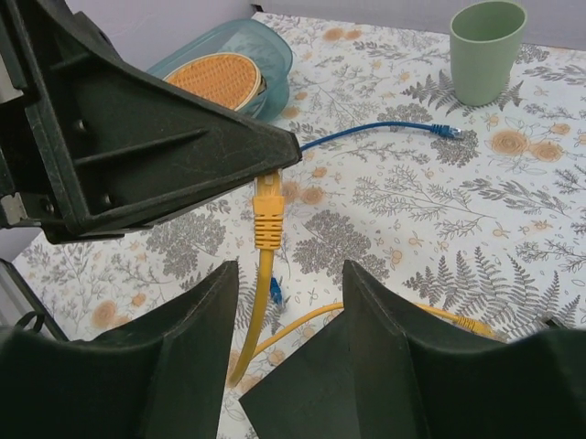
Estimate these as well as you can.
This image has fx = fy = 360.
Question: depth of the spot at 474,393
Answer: Approximately 47 millimeters.

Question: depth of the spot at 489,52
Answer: Approximately 399 millimeters.

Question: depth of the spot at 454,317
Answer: Approximately 354 millimeters.

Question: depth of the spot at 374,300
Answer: Approximately 100 millimeters.

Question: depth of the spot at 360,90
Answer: Approximately 564 millimeters.

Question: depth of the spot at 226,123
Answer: Approximately 139 millimeters.

